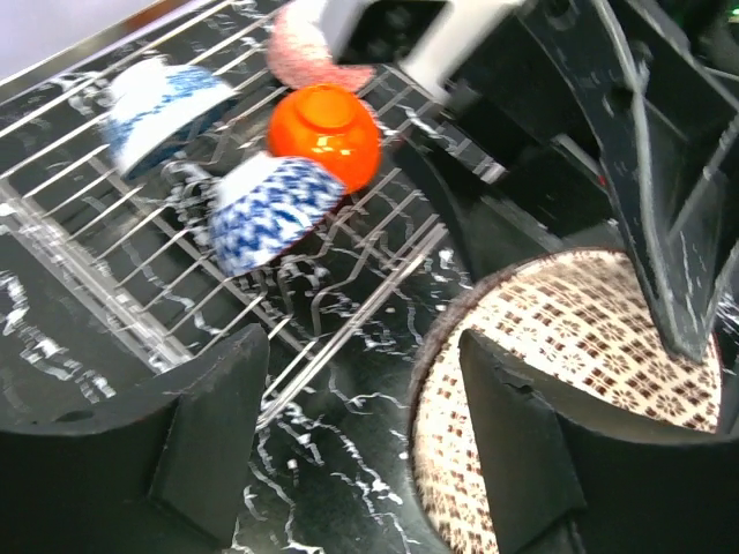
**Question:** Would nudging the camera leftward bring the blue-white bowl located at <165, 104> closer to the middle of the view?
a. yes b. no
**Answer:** a

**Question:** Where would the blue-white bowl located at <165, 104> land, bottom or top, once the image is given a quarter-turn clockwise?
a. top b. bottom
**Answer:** a

